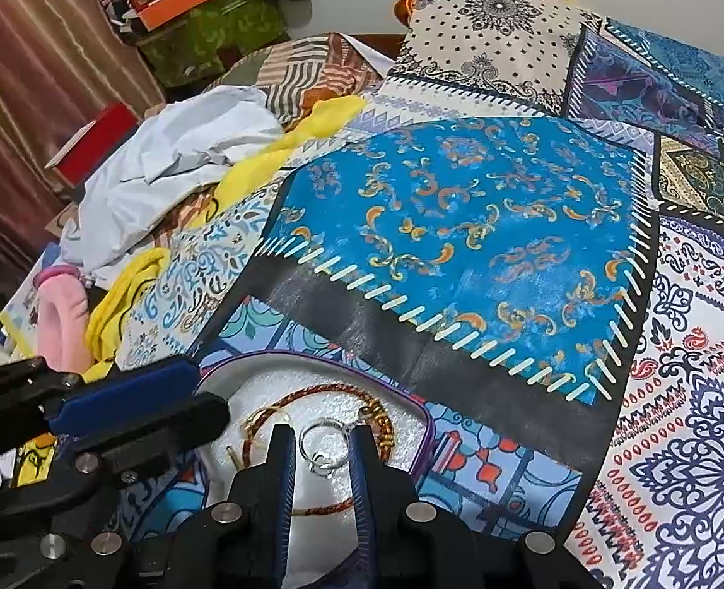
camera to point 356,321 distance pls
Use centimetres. About 19.2 centimetres.
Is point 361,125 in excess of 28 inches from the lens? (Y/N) N.
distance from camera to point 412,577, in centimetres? About 6.1 centimetres.
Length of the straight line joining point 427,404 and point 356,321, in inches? It's about 2.1 inches.
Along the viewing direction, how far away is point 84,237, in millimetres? Point 84,237 sits about 582 millimetres away.
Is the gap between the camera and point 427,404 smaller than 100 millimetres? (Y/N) N.
